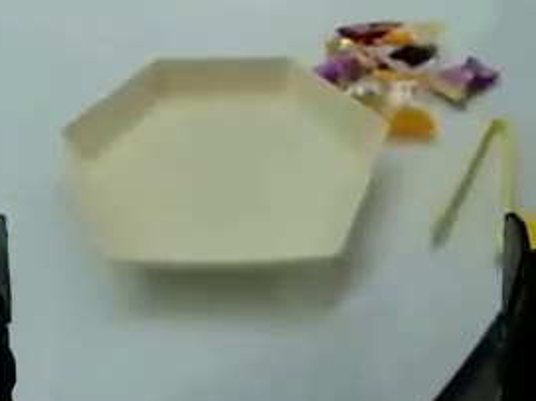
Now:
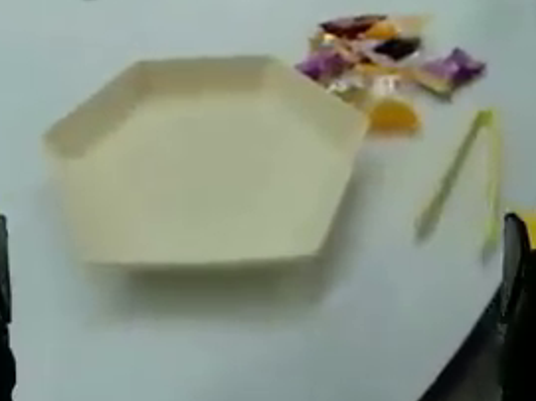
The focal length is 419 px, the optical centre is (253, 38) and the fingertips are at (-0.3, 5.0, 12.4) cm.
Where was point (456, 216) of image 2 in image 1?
[471, 223]
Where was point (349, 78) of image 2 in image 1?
[366, 82]
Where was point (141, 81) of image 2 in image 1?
[158, 81]
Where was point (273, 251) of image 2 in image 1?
[291, 252]
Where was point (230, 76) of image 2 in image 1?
[248, 77]
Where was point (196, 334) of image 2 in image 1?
[212, 334]
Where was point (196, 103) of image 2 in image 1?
[215, 104]
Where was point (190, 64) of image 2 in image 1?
[209, 64]
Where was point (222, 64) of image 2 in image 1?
[240, 65]
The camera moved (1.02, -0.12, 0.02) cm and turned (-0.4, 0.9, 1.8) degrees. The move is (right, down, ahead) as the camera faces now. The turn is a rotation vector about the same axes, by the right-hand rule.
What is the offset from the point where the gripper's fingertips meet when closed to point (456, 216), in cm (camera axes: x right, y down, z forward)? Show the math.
Match in image 1: (471, 223)
Lens distortion: too large to triangulate
Estimated depth ≈ 23.2 cm
Right of the camera ≈ 13.3 cm
Down from the camera ≈ 11.6 cm
Offset = (right, down, depth) - fingertips = (13.3, 11.6, 23.2) - (-0.3, 5.0, 12.4) = (13.6, 6.6, 10.8) cm
Between the fingers? no
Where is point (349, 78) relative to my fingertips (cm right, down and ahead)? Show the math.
Match in image 1: (366, 82)
Lens distortion: too large to triangulate
Estimated depth ≈ 37.0 cm
Right of the camera ≈ 8.7 cm
Down from the camera ≈ 3.6 cm
Offset = (right, down, depth) - fingertips = (8.7, 3.6, 37.0) - (-0.3, 5.0, 12.4) = (9.0, -1.4, 24.6) cm
Between the fingers? no
